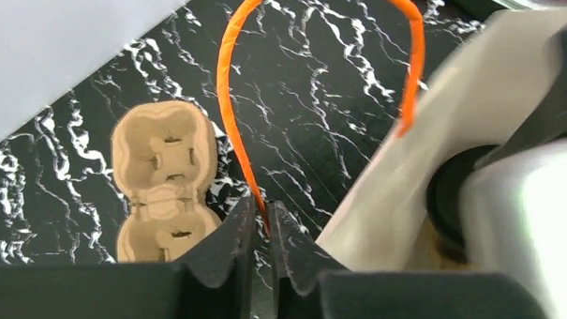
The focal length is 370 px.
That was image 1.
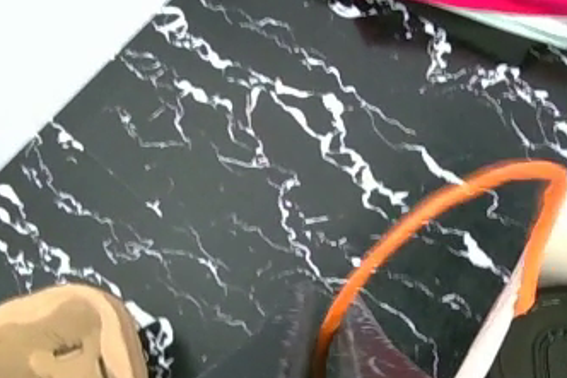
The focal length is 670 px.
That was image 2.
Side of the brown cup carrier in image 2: left.
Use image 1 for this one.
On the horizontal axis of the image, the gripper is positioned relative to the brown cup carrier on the right.
